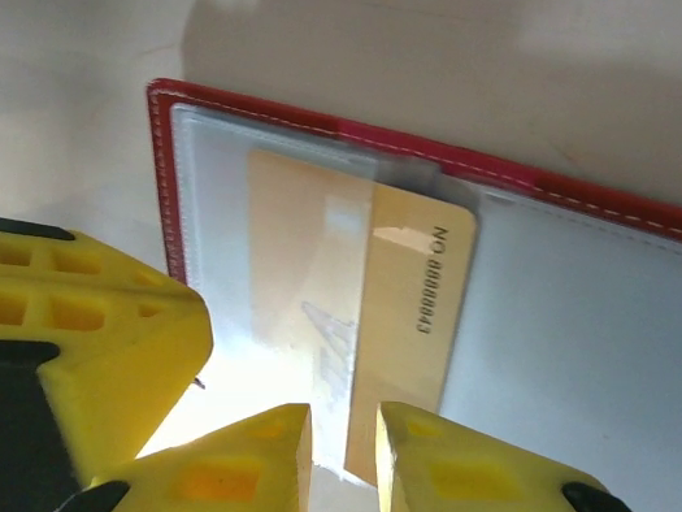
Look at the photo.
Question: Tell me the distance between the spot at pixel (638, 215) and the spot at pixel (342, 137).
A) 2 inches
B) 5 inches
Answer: A) 2 inches

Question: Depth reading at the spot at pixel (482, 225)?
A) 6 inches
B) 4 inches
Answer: B) 4 inches

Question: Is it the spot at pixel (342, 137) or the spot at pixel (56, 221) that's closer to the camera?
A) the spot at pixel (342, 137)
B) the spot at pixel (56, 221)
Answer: A) the spot at pixel (342, 137)

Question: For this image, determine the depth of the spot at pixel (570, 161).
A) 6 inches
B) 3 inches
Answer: B) 3 inches

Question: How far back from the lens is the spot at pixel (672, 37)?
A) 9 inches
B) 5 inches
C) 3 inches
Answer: C) 3 inches

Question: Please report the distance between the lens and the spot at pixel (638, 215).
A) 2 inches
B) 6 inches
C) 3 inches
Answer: C) 3 inches

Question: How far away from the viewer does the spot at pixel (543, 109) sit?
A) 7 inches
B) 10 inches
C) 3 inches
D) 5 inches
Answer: C) 3 inches

